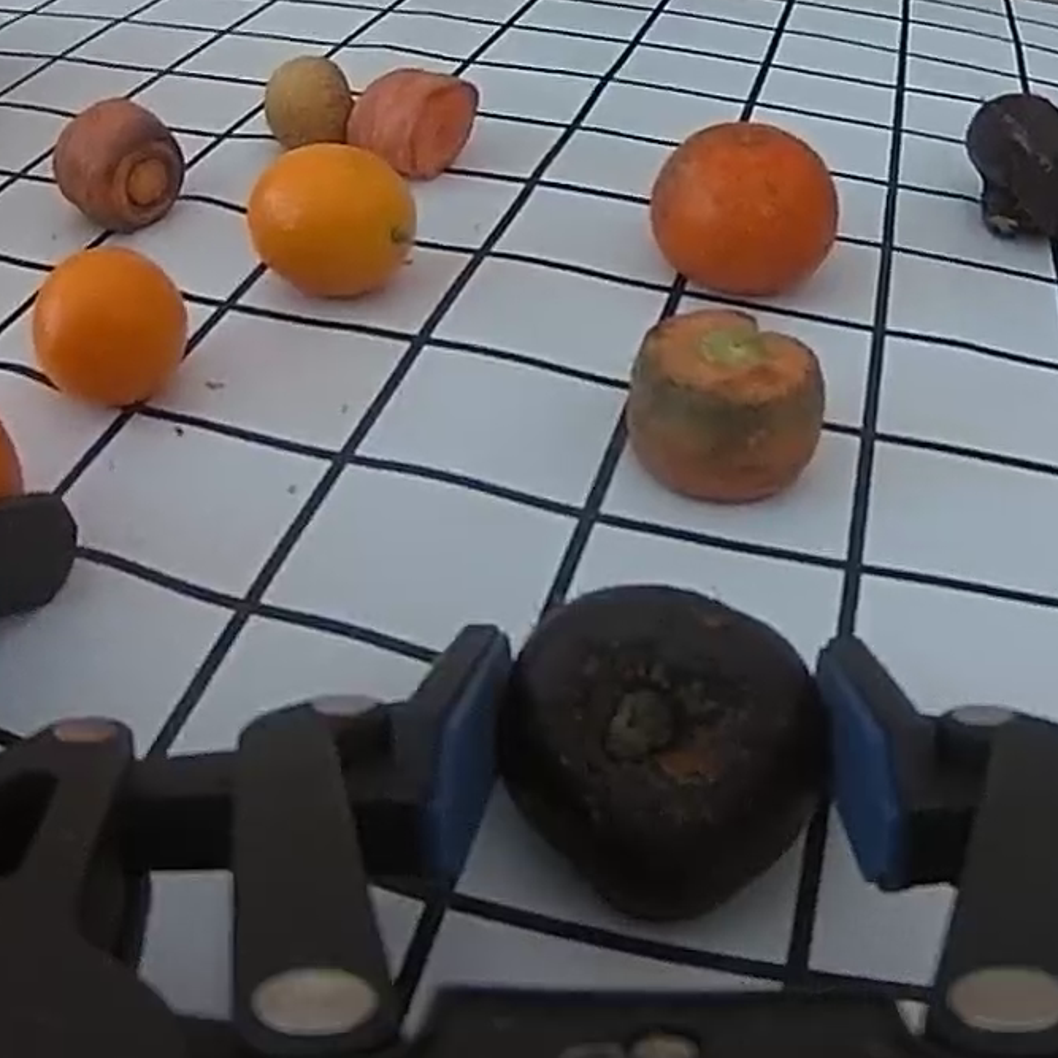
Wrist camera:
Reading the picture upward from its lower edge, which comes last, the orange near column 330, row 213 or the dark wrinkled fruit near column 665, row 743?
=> the orange
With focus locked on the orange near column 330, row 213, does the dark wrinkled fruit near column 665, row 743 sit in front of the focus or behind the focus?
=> in front of the focus
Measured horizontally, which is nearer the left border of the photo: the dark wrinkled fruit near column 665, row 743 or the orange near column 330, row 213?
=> the orange
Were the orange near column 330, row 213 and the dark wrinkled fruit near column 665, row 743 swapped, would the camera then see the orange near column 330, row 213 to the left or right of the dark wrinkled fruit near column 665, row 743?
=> right
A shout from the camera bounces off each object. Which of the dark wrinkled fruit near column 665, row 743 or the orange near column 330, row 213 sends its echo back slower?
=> the orange
